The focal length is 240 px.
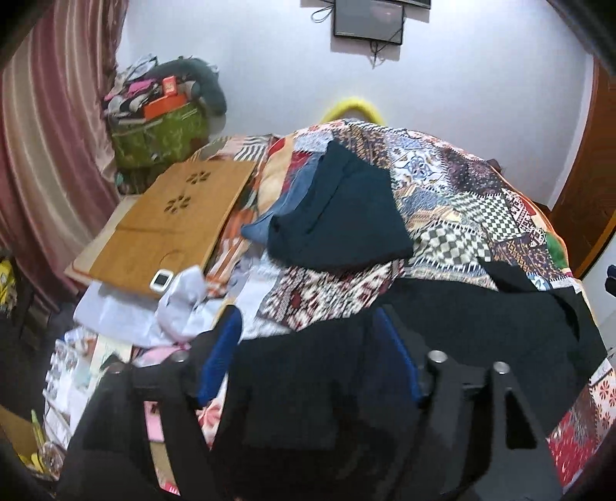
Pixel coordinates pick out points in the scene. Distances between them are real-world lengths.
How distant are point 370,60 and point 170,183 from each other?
1.276 meters

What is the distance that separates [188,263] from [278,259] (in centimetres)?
18.5

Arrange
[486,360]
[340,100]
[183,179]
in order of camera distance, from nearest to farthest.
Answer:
[486,360] → [183,179] → [340,100]

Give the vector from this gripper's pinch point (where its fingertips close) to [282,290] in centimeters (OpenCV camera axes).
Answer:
(-3.8, 2.7, 21.6)

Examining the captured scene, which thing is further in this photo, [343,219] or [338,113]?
[338,113]

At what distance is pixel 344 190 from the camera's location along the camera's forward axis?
48.9 cm

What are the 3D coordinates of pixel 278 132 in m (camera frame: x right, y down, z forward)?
(-0.206, -0.782, 1.456)

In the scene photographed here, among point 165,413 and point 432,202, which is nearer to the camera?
point 165,413

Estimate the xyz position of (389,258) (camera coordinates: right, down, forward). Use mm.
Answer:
(132, 16, 370)

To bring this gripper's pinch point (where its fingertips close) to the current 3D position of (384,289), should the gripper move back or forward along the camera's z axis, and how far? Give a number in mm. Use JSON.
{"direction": "forward", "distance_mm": 177}

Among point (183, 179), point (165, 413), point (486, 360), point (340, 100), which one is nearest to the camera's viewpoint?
point (165, 413)

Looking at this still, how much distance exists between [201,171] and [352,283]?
58.6 centimetres

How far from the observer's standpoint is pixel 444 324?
0.681ft

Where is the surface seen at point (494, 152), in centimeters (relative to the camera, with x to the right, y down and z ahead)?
(142.0, -73.7, 127.4)

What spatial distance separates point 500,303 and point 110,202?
1.698m

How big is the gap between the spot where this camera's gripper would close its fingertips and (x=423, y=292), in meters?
0.173

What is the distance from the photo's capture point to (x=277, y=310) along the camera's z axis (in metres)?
0.324

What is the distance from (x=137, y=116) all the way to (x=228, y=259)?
3.918ft

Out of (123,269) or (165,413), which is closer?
(165,413)

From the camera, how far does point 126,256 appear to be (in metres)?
0.416

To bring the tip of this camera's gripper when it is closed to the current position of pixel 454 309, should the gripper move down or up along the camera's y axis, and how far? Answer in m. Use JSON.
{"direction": "down", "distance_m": 0.031}

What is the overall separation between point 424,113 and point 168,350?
5.606 ft

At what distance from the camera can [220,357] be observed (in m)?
0.079

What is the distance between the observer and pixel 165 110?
0.938 m

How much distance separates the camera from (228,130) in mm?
1455

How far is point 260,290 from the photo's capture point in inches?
13.40

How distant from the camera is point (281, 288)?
0.347 meters
